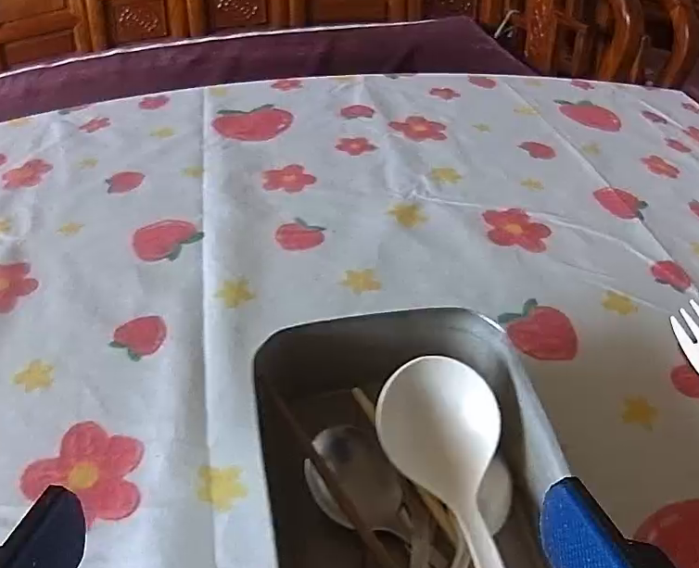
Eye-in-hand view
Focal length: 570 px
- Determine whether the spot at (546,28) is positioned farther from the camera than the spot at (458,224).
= Yes
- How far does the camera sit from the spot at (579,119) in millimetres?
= 599
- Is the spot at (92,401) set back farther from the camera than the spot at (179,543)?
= Yes
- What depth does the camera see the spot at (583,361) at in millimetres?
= 328
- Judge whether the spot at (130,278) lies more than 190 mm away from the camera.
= Yes
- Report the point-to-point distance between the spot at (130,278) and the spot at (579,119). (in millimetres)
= 508
